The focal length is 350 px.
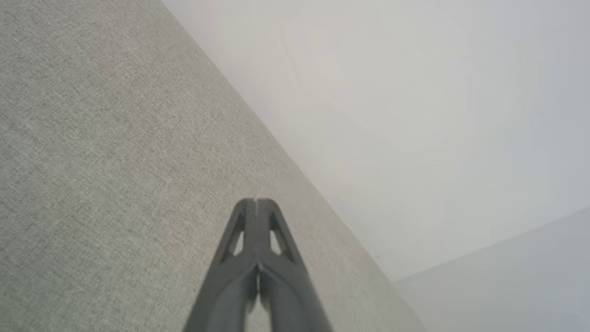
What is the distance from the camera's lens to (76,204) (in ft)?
0.570

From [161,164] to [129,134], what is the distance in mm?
30

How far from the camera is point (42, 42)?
0.668 feet

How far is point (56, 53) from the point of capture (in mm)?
208

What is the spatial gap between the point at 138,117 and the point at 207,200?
79 millimetres

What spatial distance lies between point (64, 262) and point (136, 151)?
86 millimetres

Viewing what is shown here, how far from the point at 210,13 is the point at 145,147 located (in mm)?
373

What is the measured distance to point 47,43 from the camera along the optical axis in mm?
206

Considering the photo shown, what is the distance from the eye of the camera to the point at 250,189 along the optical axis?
31.8 centimetres

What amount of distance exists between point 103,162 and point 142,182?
0.028 meters

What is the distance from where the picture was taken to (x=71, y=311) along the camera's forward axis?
0.153m

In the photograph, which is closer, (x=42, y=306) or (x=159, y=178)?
(x=42, y=306)

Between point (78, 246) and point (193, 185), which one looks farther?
point (193, 185)

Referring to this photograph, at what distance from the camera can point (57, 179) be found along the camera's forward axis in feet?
0.560

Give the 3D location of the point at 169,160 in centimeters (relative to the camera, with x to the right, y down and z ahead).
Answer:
(-9.1, -0.4, 24.6)

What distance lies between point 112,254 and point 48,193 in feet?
0.149

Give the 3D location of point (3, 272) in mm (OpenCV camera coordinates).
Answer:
(-124, 46, 137)

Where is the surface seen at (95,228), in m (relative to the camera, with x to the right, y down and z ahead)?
(-0.106, 0.034, 0.177)

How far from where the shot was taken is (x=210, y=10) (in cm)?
52.4

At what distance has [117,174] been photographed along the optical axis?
7.96 inches
